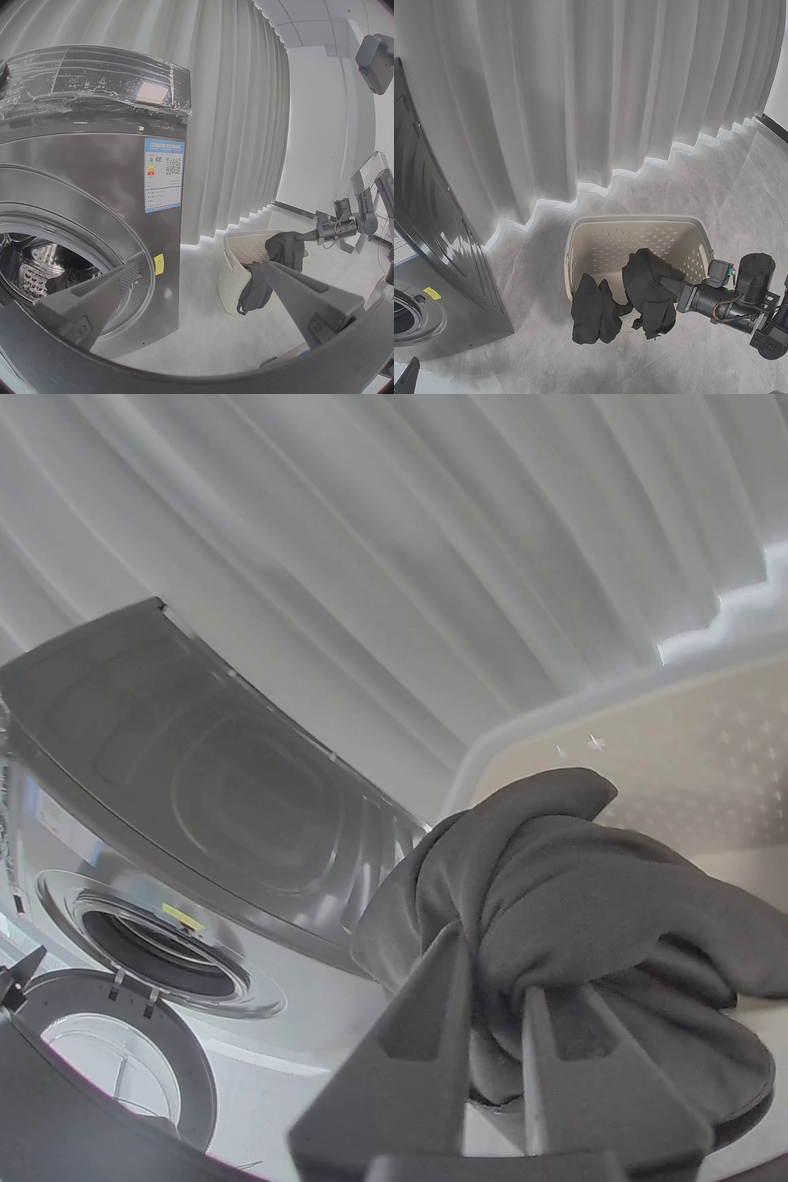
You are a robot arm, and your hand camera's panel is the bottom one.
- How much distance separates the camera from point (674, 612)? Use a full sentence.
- Measured from the camera, point (674, 612) is 52.6 cm away.
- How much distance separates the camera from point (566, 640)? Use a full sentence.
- Measured from the camera, point (566, 640) is 60.9 cm away.
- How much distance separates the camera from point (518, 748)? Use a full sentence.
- Measured from the camera, point (518, 748) is 35.9 cm away.
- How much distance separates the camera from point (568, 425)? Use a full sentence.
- Measured from the camera, point (568, 425) is 35.0 cm away.
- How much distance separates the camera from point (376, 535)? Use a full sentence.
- Measured from the camera, point (376, 535) is 55.3 cm away.
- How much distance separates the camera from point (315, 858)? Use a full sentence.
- Measured from the camera, point (315, 858) is 55.2 cm away.
